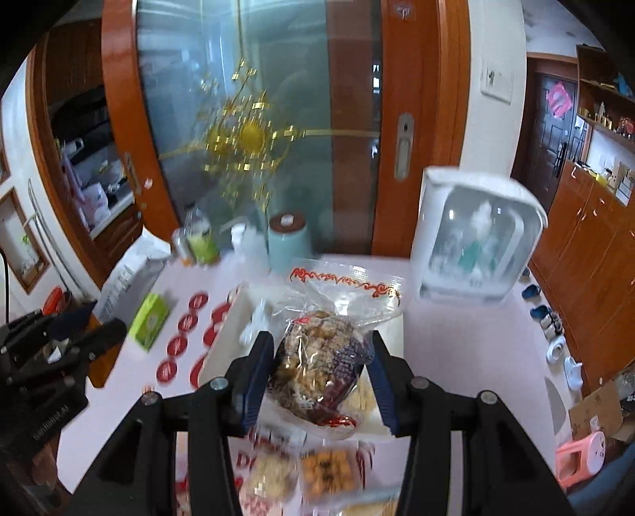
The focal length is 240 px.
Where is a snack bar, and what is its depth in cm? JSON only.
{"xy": [149, 321], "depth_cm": 46.1}
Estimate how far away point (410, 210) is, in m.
0.566
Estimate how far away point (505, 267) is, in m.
0.397
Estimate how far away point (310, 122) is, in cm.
46.9
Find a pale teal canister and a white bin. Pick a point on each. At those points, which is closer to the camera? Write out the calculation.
Pale teal canister: at (288, 237), depth: about 53.7 cm
White bin: at (230, 330), depth: about 42.5 cm
Compare the depths: 42.5 < 53.7
Answer: white bin
